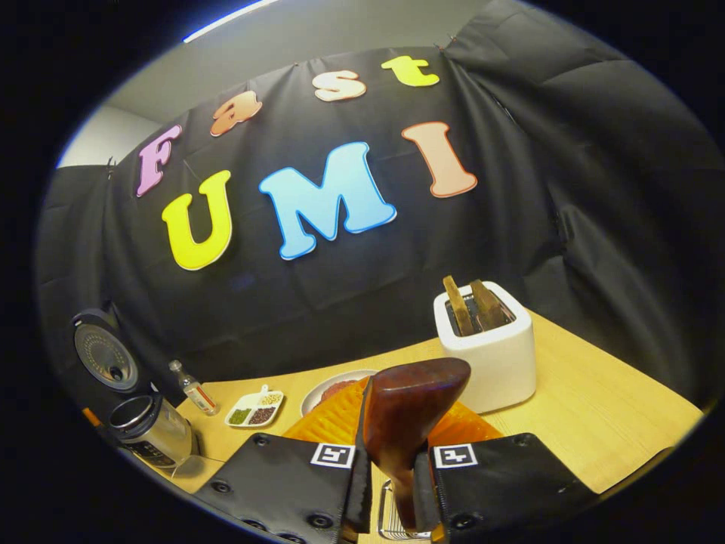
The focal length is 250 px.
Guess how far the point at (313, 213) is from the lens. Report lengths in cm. 67.1 cm
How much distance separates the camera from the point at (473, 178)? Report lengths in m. 0.668 m
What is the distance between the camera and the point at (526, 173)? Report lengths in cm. 60.7 cm
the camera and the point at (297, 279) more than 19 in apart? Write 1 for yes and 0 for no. 1
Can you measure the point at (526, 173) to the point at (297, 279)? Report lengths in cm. 83.0 cm
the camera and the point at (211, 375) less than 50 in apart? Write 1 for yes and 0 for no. 1
